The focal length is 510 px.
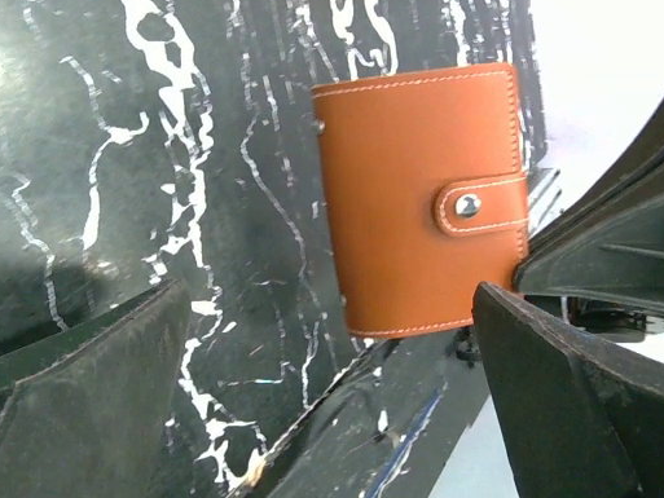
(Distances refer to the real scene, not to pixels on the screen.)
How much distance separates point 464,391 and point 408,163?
0.280 metres

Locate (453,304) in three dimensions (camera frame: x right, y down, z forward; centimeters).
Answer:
(5.0, 2.3, 20.7)

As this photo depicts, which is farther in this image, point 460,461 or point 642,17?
point 642,17

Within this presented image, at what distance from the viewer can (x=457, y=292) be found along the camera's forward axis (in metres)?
0.205

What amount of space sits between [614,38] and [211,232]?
59.7 cm

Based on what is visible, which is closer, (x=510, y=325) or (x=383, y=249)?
(x=510, y=325)

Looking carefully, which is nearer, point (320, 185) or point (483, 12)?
point (320, 185)

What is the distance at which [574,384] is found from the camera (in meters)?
0.090

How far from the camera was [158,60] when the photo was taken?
0.181m

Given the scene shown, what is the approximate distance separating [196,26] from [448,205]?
0.394ft

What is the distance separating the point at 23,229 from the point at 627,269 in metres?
0.222

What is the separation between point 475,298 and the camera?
0.152 metres

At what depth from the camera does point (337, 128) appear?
194 millimetres

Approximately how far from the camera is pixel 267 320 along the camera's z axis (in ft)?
0.749

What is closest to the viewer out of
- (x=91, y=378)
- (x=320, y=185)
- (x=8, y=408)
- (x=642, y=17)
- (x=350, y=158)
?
(x=8, y=408)

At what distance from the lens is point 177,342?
0.143 metres

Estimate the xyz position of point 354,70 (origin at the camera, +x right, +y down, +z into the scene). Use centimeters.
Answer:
(1.3, -10.2, 28.5)

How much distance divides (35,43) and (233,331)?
0.124 m

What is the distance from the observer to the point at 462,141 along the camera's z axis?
0.191 m

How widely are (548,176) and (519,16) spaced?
8.36 inches

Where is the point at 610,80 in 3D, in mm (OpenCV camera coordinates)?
(342, -206, 607)

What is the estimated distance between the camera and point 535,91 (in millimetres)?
610

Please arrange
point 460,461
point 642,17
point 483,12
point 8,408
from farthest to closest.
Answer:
point 642,17
point 483,12
point 460,461
point 8,408
